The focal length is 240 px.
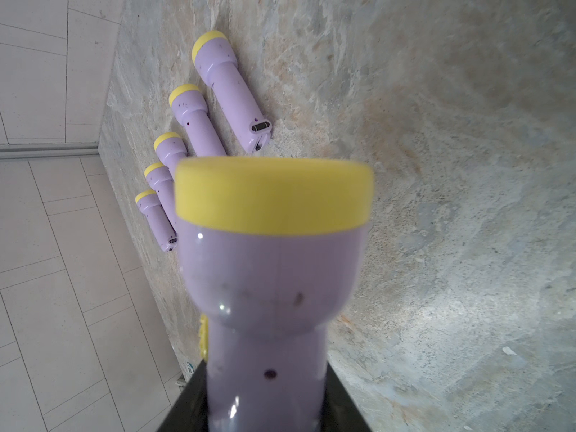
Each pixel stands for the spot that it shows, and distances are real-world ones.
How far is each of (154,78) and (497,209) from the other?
0.499 meters

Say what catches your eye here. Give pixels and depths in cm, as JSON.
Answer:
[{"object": "flashlight", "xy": [272, 262], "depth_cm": 5.1}]

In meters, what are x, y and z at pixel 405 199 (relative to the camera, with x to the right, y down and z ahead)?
(0.096, -0.012, 0.216)

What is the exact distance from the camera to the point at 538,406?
19.0cm

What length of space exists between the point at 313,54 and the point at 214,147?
0.157 m

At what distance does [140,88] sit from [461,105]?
0.514m

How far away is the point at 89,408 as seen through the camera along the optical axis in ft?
1.770

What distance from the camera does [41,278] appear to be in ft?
1.841

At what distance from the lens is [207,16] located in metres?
0.313

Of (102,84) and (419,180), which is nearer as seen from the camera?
(419,180)

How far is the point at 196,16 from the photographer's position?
32.4 centimetres

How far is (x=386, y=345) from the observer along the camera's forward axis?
0.252 meters

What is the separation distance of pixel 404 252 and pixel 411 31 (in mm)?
157

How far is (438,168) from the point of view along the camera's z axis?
0.199 metres

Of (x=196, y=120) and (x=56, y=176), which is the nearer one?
(x=196, y=120)

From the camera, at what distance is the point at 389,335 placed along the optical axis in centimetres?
24.8

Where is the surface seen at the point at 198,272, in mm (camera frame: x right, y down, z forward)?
(-21, 13, 54)

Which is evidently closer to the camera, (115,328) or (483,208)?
(483,208)
